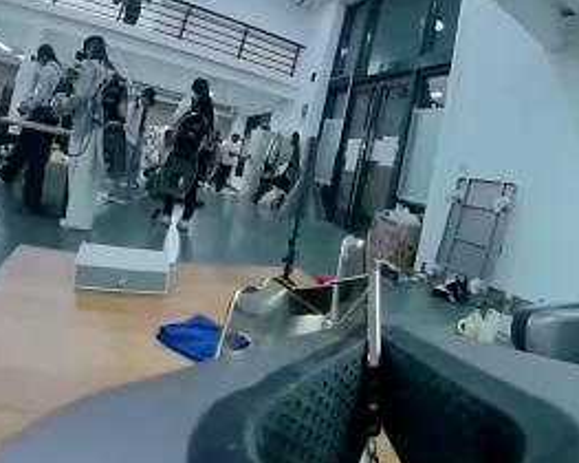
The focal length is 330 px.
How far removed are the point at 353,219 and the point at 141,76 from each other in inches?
171.42

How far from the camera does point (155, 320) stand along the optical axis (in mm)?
801

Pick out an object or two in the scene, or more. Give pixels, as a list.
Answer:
- narrow blade (368, 334)

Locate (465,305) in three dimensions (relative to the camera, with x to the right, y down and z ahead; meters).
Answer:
(1.449, 0.679, 2.570)

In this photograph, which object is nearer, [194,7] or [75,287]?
[75,287]

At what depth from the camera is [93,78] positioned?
7.622 ft

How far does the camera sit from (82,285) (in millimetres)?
846

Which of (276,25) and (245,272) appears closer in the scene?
(245,272)

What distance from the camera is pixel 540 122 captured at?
2.130m

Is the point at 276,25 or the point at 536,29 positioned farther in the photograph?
the point at 276,25

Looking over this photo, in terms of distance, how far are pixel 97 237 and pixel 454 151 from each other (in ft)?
10.755

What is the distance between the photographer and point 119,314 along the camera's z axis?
2.581ft

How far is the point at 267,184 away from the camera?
6112mm

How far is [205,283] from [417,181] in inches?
133.12

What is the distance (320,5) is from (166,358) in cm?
690.6

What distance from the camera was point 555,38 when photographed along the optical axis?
1.849 meters

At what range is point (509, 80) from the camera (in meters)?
2.379

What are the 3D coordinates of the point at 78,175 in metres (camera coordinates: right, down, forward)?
(-1.670, -0.376, 2.500)
